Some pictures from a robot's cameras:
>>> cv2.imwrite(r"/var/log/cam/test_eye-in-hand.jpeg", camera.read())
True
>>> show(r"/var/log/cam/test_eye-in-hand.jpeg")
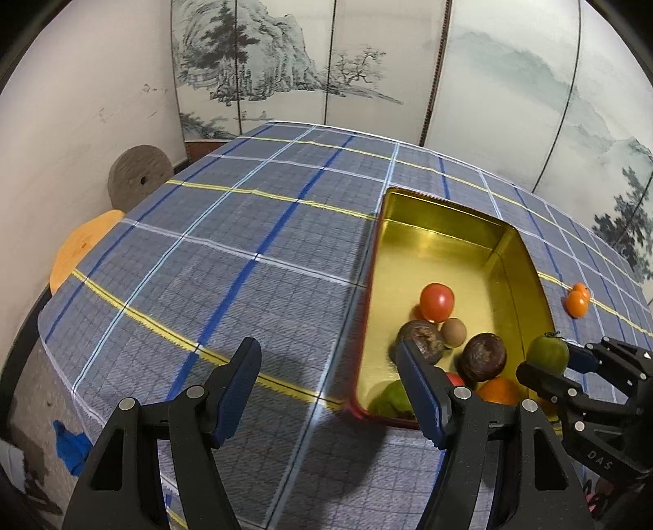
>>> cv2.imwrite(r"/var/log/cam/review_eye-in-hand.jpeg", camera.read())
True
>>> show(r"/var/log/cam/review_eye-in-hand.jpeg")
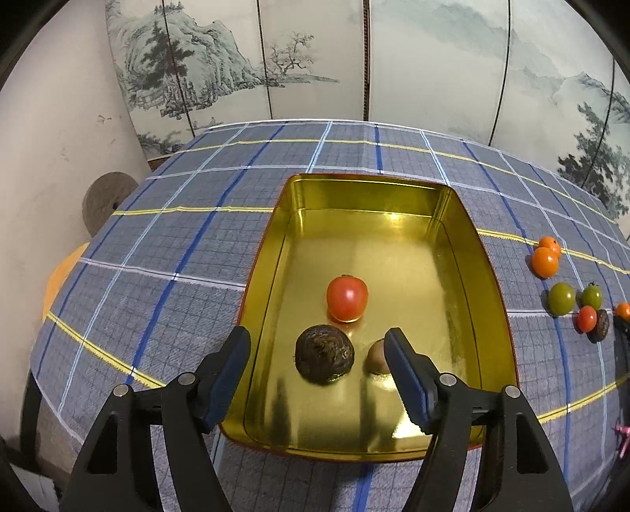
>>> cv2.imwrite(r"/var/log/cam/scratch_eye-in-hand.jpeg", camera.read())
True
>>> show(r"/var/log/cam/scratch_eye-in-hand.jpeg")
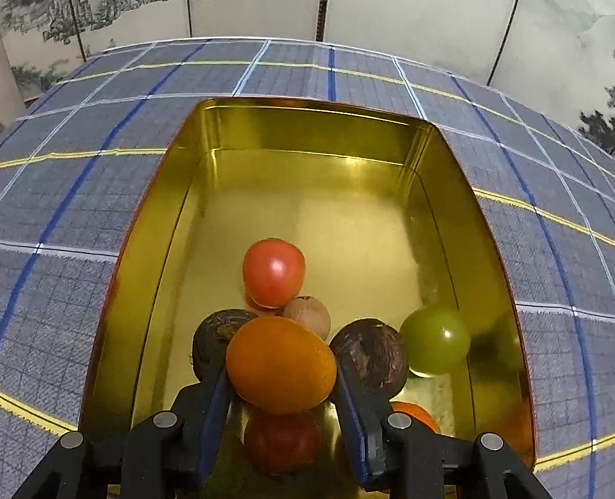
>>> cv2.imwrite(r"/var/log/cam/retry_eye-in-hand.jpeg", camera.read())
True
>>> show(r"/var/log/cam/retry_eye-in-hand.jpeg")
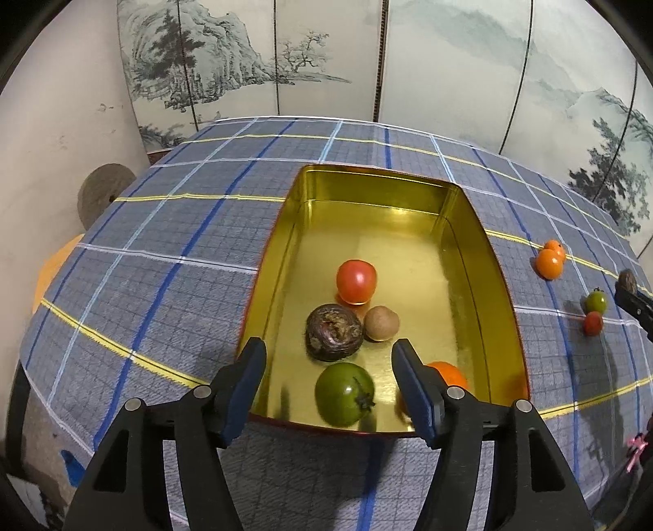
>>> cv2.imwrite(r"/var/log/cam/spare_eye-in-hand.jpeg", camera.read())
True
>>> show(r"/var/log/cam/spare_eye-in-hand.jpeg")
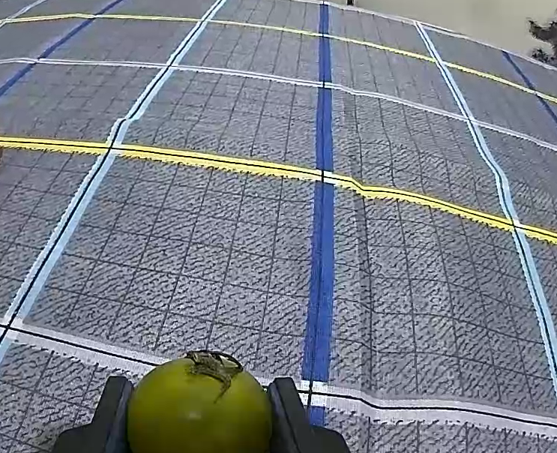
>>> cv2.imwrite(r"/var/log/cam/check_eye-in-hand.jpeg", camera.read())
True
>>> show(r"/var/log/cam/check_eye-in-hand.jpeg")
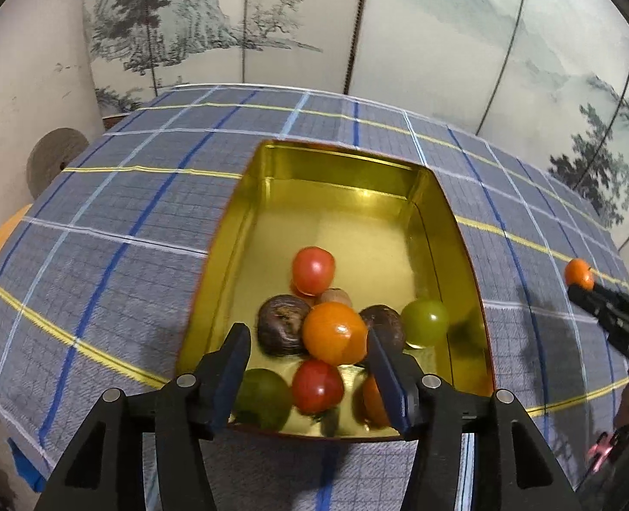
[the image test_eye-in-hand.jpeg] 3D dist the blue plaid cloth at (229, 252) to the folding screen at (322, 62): 42 inches
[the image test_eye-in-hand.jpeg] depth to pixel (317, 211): 12 inches
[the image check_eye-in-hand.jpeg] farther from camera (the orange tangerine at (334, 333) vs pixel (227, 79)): pixel (227, 79)
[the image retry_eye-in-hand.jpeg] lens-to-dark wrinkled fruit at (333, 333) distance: 6 inches
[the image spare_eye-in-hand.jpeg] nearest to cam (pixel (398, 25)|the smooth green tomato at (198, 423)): the smooth green tomato at (198, 423)
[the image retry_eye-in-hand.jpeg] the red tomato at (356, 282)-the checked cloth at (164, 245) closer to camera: the red tomato
